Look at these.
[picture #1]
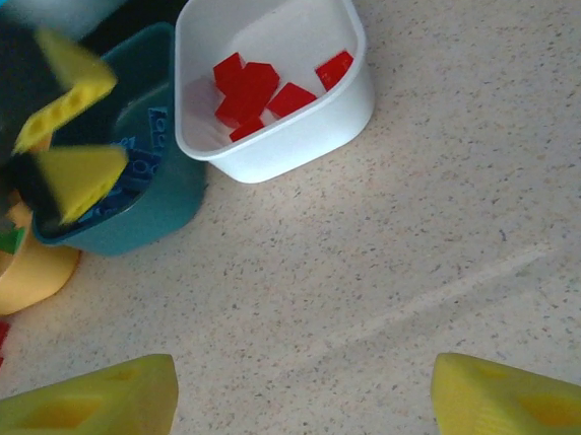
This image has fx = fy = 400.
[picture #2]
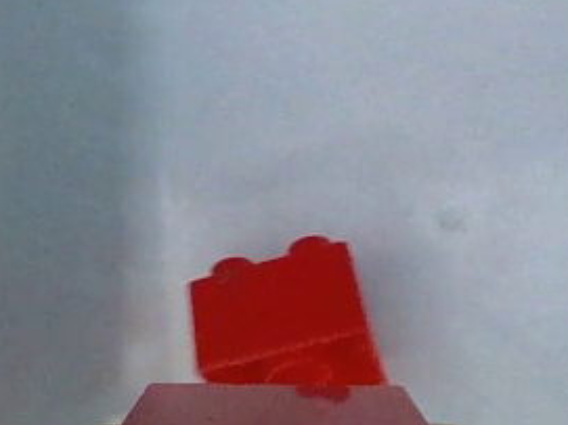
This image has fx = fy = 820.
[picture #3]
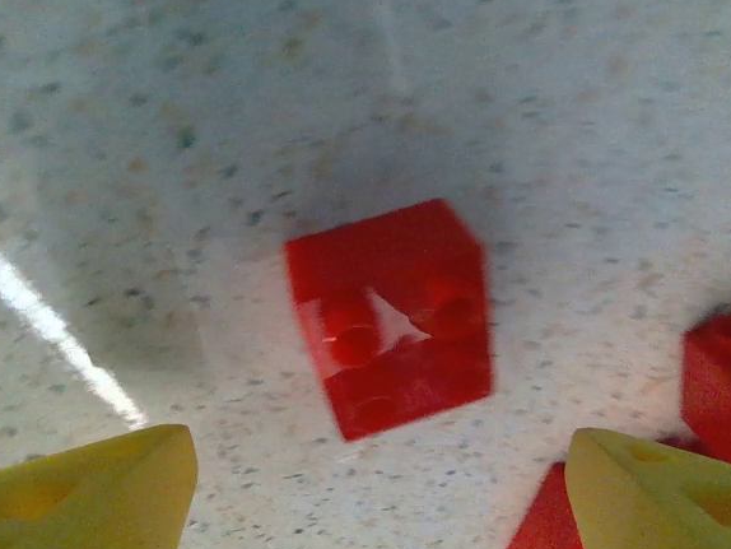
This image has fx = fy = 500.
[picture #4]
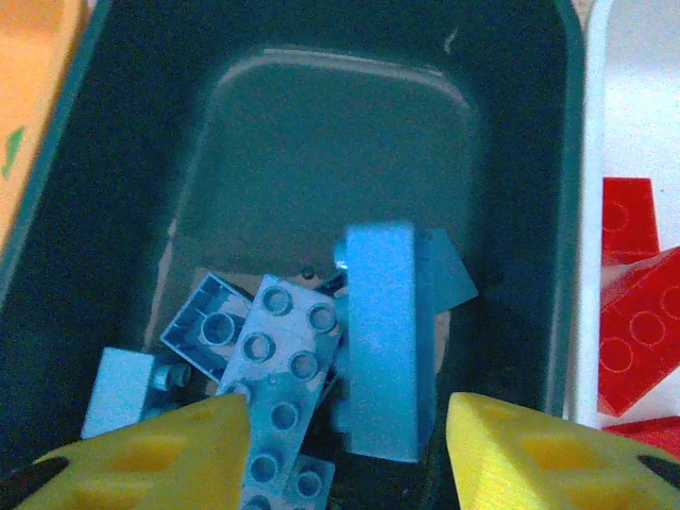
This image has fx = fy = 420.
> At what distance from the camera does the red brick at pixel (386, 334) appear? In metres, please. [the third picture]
0.079 meters, roughly.
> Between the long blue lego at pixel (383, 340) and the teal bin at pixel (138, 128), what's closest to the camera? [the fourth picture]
The nearer one is the long blue lego.
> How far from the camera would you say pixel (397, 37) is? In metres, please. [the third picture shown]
Approximately 0.076 meters.
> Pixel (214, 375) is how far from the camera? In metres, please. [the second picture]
Approximately 0.153 meters.
